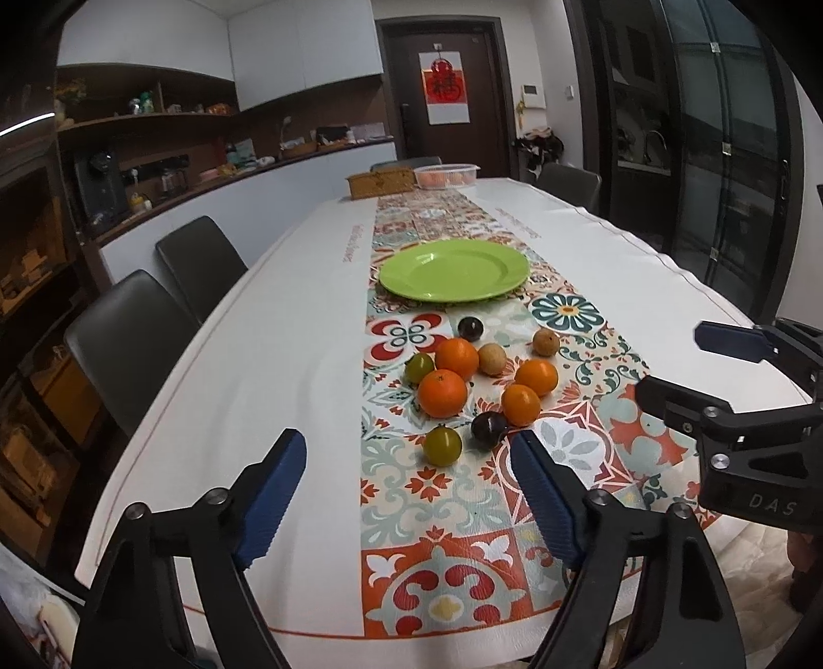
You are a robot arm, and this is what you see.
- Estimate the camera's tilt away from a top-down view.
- about 55°
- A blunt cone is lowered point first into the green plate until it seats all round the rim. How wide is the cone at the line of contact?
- about 19.0 centimeters
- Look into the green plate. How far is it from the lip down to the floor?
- about 1.6 centimeters
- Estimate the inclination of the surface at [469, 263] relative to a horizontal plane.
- about 4°
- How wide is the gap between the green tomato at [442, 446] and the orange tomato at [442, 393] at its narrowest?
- about 2.1 centimeters
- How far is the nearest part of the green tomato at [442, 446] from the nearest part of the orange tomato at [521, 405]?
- about 4.1 centimeters
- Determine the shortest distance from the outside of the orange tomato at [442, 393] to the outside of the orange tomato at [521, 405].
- about 2.9 centimeters
